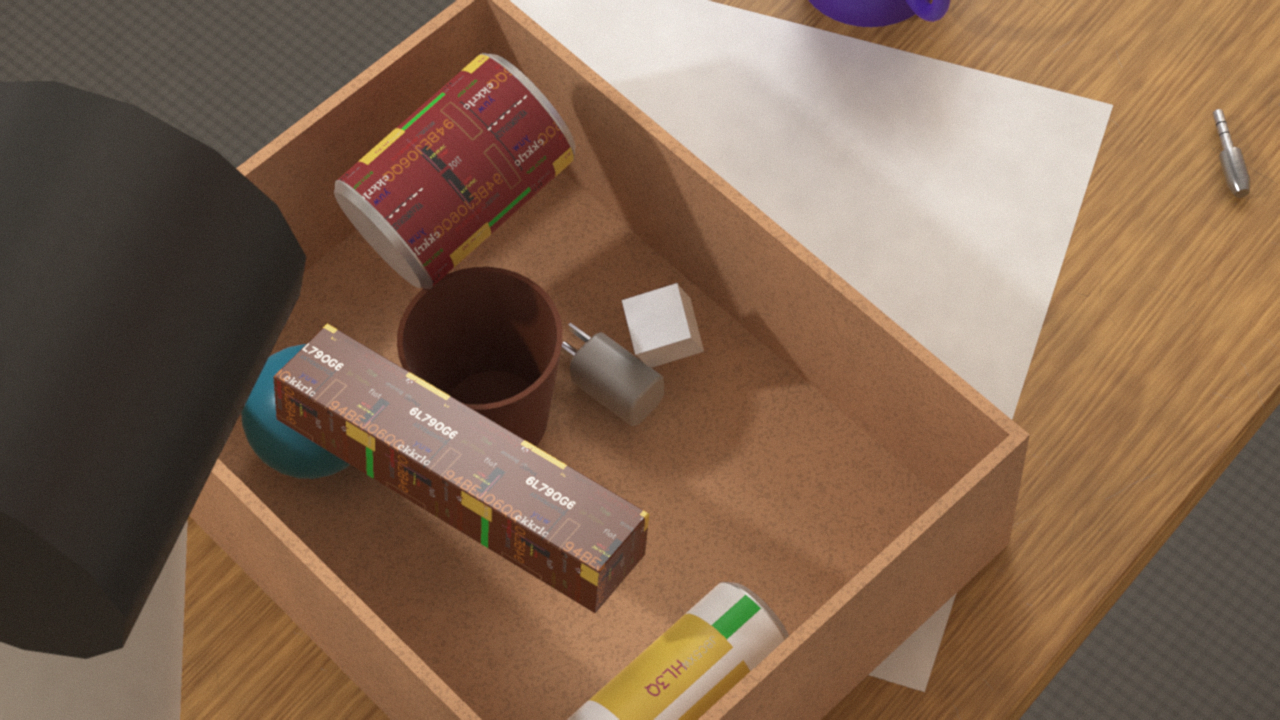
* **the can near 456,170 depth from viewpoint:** 1.4 m
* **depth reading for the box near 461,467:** 1.4 m
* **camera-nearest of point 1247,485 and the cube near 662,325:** The cube near 662,325
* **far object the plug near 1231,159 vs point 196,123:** Point 196,123
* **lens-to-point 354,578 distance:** 1.4 m
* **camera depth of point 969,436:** 1.4 m
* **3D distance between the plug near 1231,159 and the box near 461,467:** 0.5 m
